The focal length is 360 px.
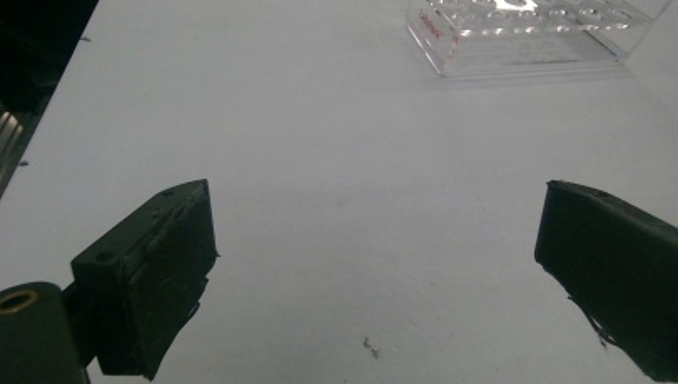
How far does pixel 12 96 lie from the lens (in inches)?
43.57

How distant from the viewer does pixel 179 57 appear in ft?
0.82

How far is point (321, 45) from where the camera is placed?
0.27 metres

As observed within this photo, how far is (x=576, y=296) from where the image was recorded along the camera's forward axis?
3.36 inches

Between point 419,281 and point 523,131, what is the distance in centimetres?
12.8

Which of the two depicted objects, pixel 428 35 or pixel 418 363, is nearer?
pixel 418 363

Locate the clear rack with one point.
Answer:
[535, 24]

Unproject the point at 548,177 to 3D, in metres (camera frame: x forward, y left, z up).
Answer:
(0.196, -0.113, 0.008)

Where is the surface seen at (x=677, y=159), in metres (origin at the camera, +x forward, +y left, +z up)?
(0.211, -0.198, 0.019)

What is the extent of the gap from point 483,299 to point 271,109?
154mm

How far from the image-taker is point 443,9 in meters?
0.25

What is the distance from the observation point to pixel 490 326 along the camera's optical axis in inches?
5.56

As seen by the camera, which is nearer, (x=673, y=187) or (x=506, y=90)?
(x=673, y=187)

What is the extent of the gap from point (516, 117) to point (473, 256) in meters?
0.11

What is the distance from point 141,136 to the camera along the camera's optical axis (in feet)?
0.65

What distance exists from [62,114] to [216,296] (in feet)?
0.50

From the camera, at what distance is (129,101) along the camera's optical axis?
0.22 metres

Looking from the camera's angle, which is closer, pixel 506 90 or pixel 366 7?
pixel 506 90
